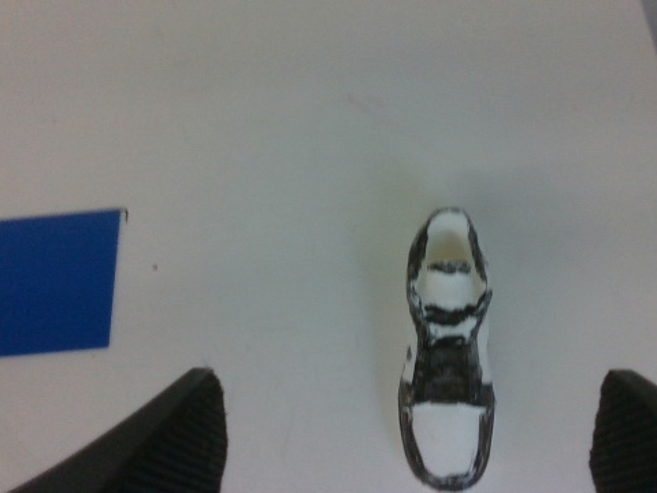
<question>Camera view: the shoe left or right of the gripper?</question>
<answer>Right</answer>
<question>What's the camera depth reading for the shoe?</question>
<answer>32.0 centimeters</answer>
